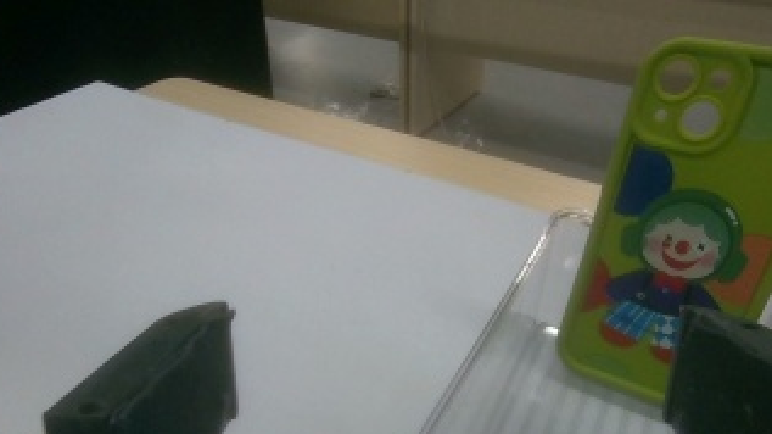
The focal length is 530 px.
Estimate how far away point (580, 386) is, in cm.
26.5
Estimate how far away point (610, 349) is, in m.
0.251
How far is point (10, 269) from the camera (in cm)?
33.6
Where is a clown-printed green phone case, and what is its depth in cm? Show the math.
Pixel: (719, 208)
Endpoints: (612, 383), (768, 50)
Size in pixels = √((768 - 612)² + (383 - 50)²) = 368 px
True size ≈ 14.9 cm
Distance = focal length × true size / size in pixels = 530 × 14.9 / 368 = 21.5 cm
